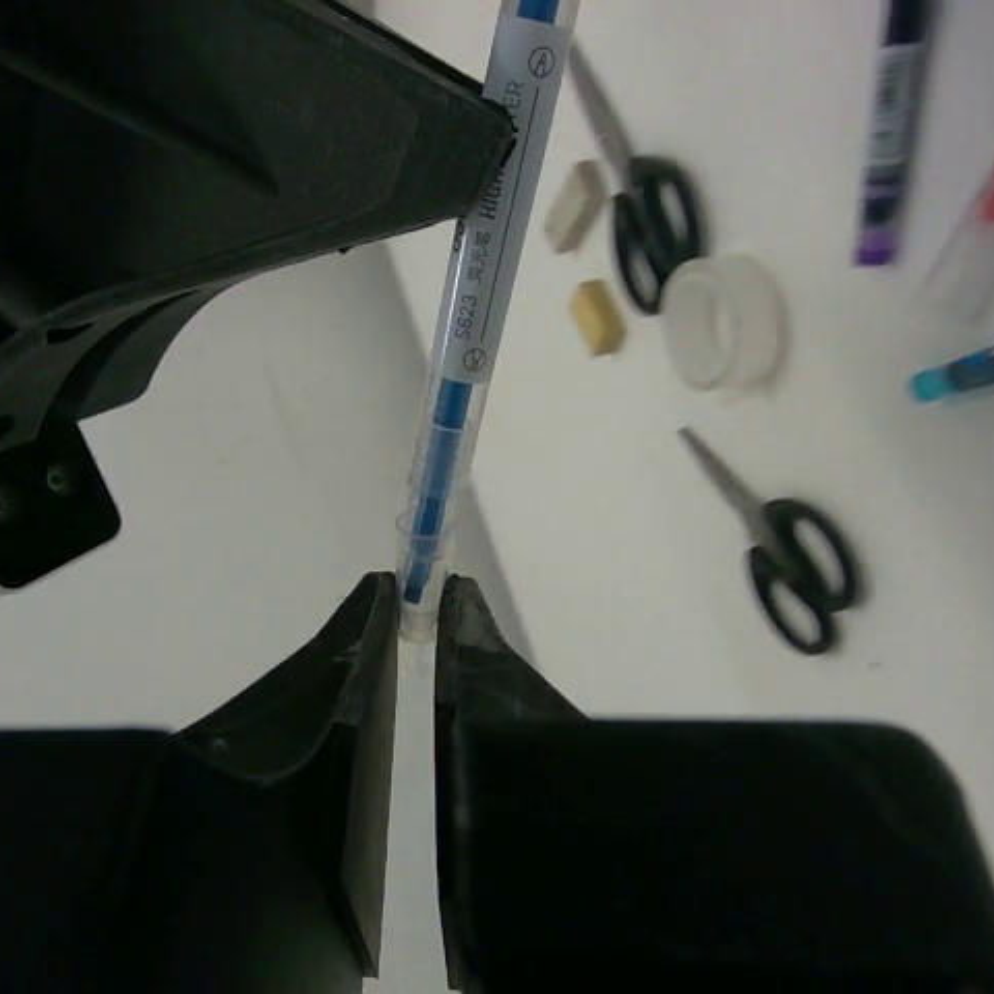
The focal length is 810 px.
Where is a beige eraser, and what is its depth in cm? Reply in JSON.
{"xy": [595, 309], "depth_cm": 40.1}
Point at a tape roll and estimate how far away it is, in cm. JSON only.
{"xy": [723, 315], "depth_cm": 30.0}
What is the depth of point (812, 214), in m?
0.26
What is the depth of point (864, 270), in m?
0.25
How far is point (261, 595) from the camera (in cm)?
74.7
